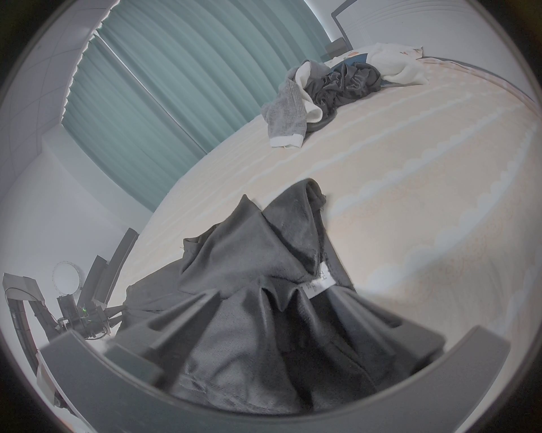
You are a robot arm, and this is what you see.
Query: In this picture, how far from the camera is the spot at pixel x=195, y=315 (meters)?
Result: around 0.061 m
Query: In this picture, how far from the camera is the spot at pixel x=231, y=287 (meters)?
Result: around 0.122 m
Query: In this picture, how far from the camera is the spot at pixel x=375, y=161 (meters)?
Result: around 0.138 m
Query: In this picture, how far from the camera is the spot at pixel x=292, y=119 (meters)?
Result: around 0.258 m
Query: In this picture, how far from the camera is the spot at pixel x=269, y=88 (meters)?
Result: around 1.104 m
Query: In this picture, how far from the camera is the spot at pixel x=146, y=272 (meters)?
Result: around 0.353 m
